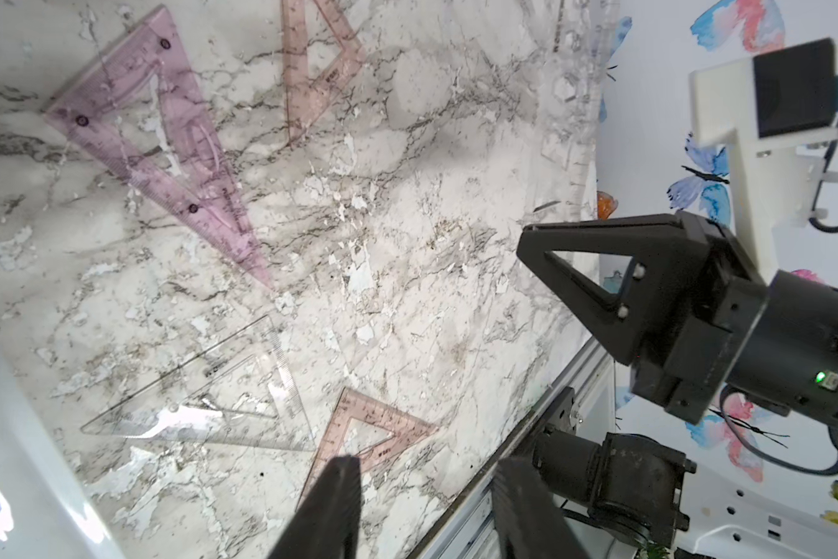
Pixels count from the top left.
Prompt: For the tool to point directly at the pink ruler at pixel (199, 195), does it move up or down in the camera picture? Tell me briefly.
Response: The answer is up.

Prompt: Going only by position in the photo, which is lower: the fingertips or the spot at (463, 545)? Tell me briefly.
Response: In the photo, the spot at (463, 545) appears lower than the fingertips.

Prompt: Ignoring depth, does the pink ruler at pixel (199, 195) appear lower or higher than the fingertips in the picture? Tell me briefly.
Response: In the picture, the pink ruler at pixel (199, 195) appears higher than the fingertips.

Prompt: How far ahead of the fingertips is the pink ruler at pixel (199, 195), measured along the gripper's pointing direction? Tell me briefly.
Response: That'd be 12 centimetres.

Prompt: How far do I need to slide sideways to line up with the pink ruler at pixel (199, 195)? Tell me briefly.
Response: Probably 11 centimetres to the left.

